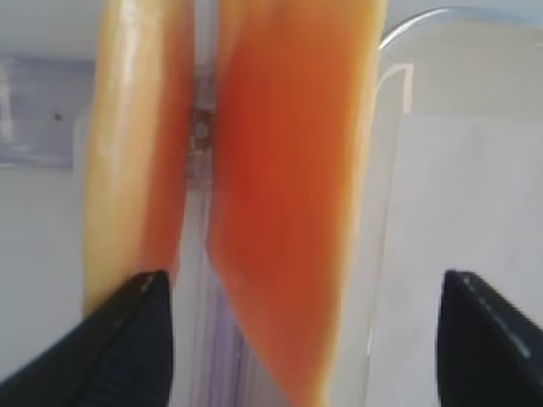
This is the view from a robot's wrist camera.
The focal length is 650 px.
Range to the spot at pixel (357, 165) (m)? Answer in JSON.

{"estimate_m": 0.117}

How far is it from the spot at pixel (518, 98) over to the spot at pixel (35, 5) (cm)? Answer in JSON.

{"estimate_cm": 15.0}

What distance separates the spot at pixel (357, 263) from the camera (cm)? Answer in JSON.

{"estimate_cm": 22.1}

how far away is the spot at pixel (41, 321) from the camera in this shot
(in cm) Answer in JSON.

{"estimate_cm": 22.5}

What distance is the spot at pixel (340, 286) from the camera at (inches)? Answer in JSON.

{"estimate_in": 5.1}

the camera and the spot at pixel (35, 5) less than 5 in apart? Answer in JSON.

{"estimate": false}

